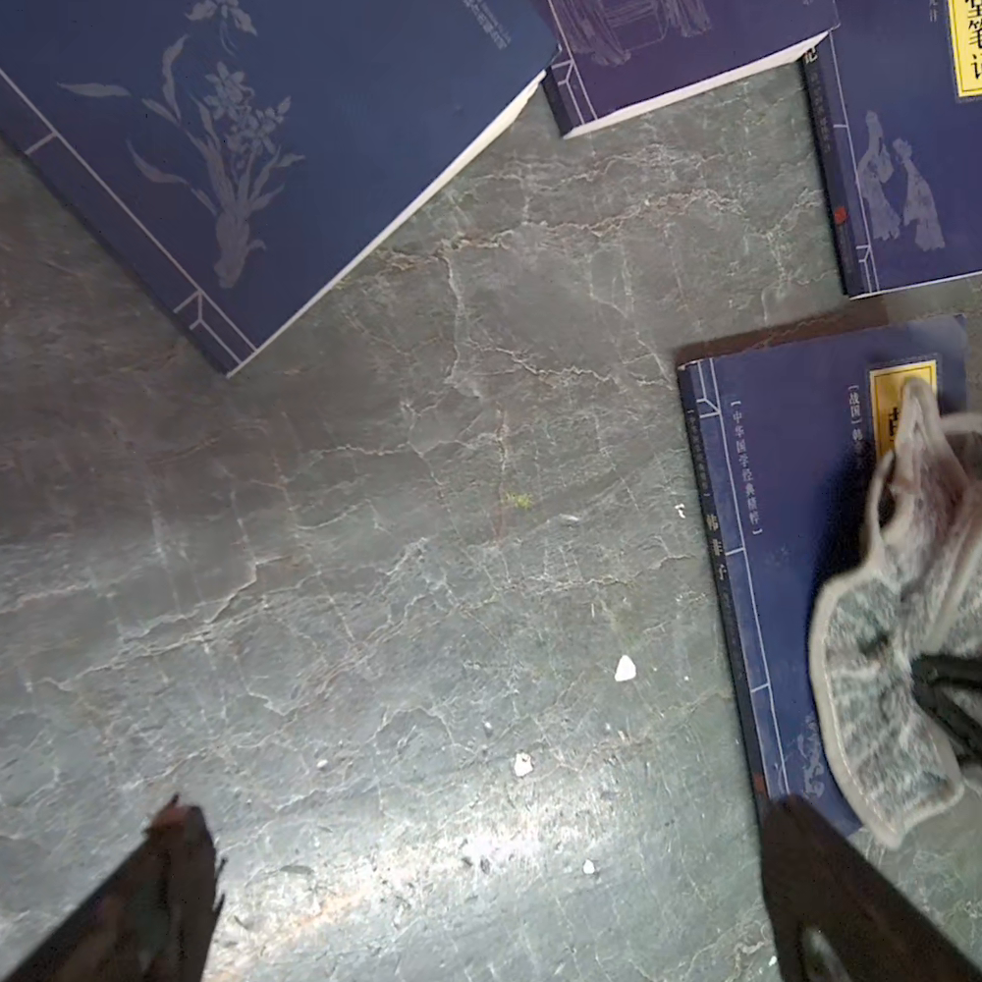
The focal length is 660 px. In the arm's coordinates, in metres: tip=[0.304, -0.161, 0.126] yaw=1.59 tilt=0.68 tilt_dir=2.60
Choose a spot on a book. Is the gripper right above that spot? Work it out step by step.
Book: pixel (251, 56)
Where the gripper would land: (339, 672)
Error right in the picture ~ -0.031 m
Error up in the picture ~ 0.164 m
Picture right, in the arm's axes = (cos(yaw), sin(yaw)) = (cos(1.59), sin(1.59)) = (-0.019, 1.000)
Picture up, in the arm's axes = (-sin(yaw), cos(yaw)) = (-1.000, -0.019)
Move = error right * picture right + error up * picture up = -0.031 * (-0.019, 1.000) + 0.164 * (-1.000, -0.019) = (-0.163, -0.034) m
Target = tip + move = (0.304, -0.161) + (-0.163, -0.034) = (0.141, -0.195) m
Length of the move = sqrt((-0.163)**2 + (-0.034)**2) = 0.167 m
Lined up (within 0.02 m)? 0.167 >= 0.02, so no
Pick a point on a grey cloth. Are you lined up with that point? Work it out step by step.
Grey cloth: pixel (945, 568)
Where the gripper would land: (339, 672)
Error right in the picture ~ 0.220 m
Error up in the picture ~ 0.025 m
Picture right, in the arm's axes = (cos(yaw), sin(yaw)) = (cos(1.59), sin(1.59)) = (-0.019, 1.000)
Picture up, in the arm's axes = (-sin(yaw), cos(yaw)) = (-1.000, -0.019)
Move = error right * picture right + error up * picture up = 0.220 * (-0.019, 1.000) + 0.025 * (-1.000, -0.019) = (-0.029, 0.220) m
Target = tip + move = (0.304, -0.161) + (-0.029, 0.220) = (0.275, 0.059) m
Length of the move = sqrt((-0.029)**2 + 0.220**2) = 0.222 m
Lined up (within 0.02 m)? 0.222 >= 0.02, so no
